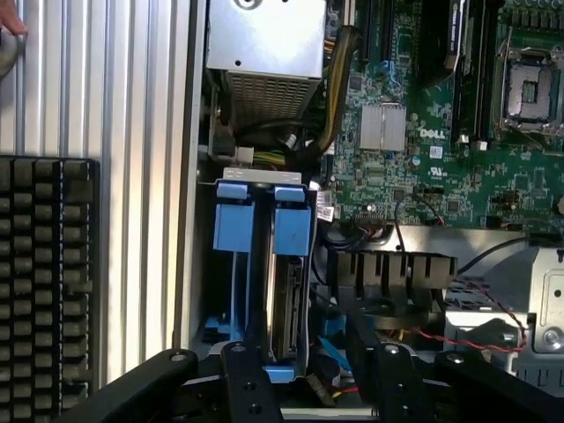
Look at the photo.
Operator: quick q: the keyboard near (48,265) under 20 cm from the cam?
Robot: No
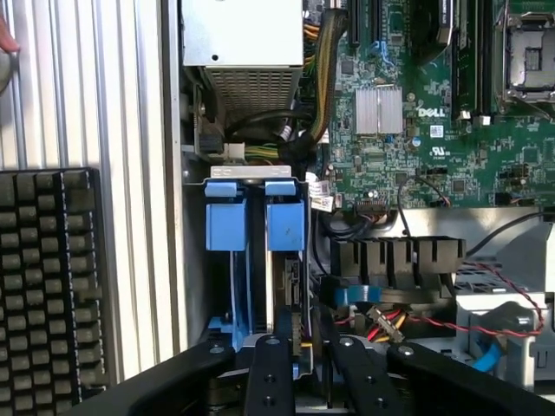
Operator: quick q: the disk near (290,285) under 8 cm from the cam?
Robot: No
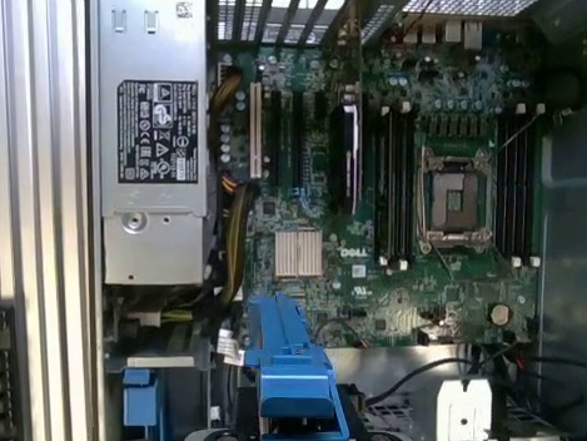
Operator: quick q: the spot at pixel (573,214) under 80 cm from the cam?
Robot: Yes
